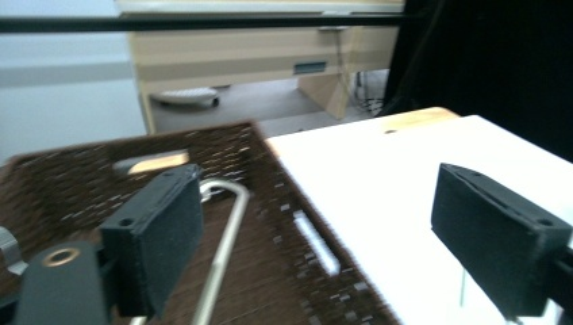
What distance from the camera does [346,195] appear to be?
1.507 feet

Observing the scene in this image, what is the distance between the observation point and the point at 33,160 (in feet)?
0.981

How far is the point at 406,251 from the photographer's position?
1.248ft

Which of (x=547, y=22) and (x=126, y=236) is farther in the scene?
(x=547, y=22)

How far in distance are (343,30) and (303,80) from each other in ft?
2.184

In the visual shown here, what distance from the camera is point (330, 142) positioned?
0.610 m

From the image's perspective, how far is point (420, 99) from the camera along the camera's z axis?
1.604 meters

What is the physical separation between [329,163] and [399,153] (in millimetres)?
149

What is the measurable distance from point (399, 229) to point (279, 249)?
176mm

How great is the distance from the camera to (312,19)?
46.59 inches

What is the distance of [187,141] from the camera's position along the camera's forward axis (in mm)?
363

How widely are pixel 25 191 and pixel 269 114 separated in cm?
167.7

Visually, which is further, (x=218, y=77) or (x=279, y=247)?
(x=218, y=77)

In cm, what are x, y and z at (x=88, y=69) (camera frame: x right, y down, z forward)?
(-79.7, -37.3, 116.9)

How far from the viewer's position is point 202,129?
363mm

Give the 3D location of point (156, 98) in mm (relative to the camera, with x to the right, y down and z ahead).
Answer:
(-846, -416, 1890)

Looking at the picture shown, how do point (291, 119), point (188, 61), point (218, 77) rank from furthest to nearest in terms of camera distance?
point (291, 119) > point (218, 77) > point (188, 61)

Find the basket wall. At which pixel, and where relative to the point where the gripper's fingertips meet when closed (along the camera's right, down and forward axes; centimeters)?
(284,203), offset (-1.2, 3.7, 20.7)
